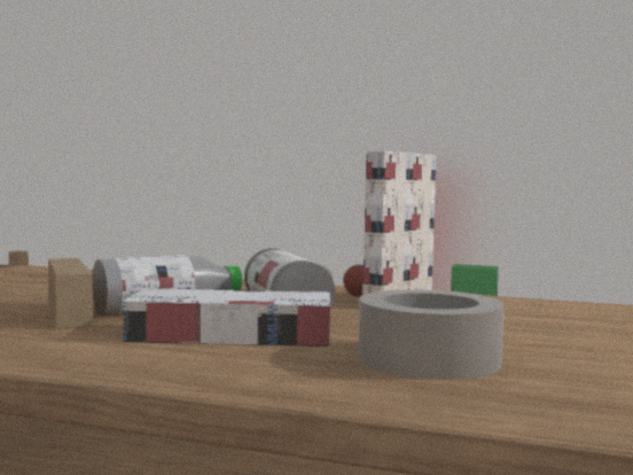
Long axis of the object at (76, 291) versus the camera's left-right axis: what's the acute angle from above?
roughly 66 deg

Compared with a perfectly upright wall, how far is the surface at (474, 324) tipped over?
roughly 0 deg

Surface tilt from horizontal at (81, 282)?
roughly 90 deg

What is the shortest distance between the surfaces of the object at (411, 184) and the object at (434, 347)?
roughly 15.8 cm

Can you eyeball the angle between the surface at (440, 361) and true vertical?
roughly 0 deg

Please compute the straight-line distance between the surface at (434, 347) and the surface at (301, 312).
roughly 13.6 cm

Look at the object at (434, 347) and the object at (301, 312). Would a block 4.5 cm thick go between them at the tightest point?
no

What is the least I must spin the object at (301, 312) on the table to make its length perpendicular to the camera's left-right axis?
roughly 90 deg

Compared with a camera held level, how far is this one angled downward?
roughly 5 deg

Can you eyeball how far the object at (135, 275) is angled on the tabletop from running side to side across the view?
roughly 33 deg

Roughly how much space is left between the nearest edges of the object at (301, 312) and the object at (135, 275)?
roughly 4.0 cm

